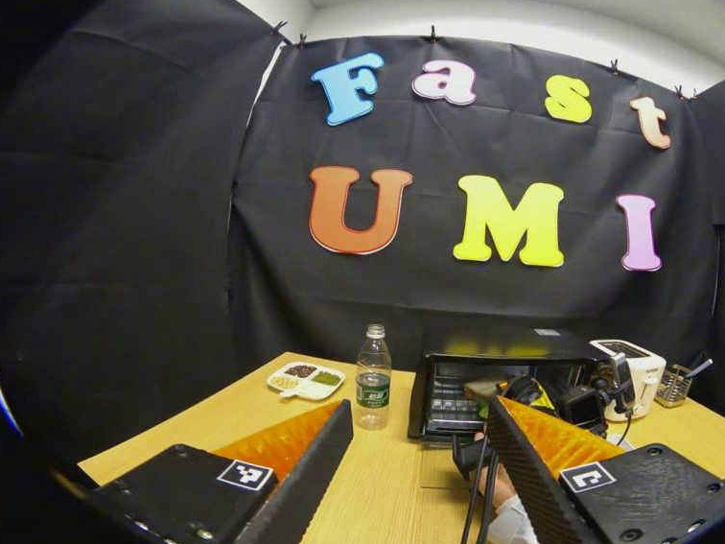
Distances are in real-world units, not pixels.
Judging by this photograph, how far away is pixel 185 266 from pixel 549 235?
3.441 feet

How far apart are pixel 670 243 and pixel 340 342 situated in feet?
3.758

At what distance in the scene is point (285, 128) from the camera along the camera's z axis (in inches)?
35.51

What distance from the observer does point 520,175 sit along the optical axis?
0.801 m

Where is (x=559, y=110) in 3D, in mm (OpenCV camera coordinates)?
(631, -638, 743)

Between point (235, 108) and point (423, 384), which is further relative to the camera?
point (235, 108)

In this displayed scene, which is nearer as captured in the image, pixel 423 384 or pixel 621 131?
pixel 423 384

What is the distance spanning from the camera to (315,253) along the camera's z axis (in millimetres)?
904

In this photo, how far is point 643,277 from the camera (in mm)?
647

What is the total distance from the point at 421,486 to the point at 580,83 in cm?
138.5

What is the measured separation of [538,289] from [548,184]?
372mm

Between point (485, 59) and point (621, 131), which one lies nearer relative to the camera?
point (621, 131)

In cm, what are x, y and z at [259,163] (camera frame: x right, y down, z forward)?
(-34.7, -38.6, 89.5)

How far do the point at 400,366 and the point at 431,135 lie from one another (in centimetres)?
80.7

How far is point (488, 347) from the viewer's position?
0.428 m

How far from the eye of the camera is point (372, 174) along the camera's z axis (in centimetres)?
88.5

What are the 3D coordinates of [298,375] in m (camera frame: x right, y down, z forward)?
(-0.154, 0.264, 0.655)

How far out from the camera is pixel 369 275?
879 mm

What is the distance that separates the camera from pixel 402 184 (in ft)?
2.857

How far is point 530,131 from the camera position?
0.786m

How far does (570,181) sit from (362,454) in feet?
3.197
